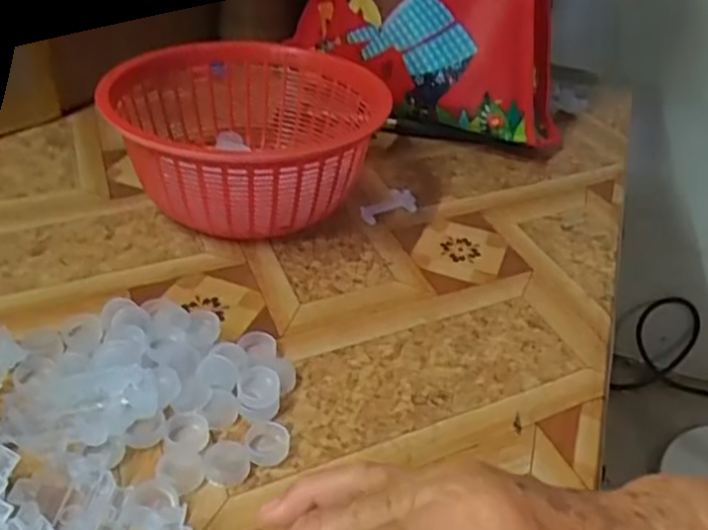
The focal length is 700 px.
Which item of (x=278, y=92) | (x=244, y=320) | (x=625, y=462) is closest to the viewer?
(x=244, y=320)

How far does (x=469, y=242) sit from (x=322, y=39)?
281mm

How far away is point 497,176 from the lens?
622 mm

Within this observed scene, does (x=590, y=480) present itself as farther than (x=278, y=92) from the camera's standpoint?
No

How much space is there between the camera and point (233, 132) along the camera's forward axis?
57.5cm

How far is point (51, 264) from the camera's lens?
435 mm

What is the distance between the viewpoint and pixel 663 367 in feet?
5.98

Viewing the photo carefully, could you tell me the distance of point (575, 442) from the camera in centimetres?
34.6

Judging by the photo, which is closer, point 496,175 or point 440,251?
point 440,251

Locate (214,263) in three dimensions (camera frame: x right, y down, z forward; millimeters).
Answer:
(-90, -1, 451)

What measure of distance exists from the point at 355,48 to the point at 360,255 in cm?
24.9

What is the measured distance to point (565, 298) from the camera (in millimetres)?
453

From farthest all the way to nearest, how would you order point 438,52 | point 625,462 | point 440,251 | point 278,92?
point 625,462 → point 438,52 → point 278,92 → point 440,251

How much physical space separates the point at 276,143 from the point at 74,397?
316 millimetres

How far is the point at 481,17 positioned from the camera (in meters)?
0.68

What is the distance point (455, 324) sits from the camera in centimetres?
42.0

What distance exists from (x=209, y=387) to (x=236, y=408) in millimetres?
18

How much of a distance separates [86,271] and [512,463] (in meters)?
0.28

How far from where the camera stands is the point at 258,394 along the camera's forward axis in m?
0.35

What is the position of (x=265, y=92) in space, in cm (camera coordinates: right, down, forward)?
(-7.3, -14.3, 58.1)

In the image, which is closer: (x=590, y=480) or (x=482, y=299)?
(x=590, y=480)

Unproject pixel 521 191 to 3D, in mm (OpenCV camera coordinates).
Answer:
(141, -62, 592)

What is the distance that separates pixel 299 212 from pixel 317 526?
0.27 m
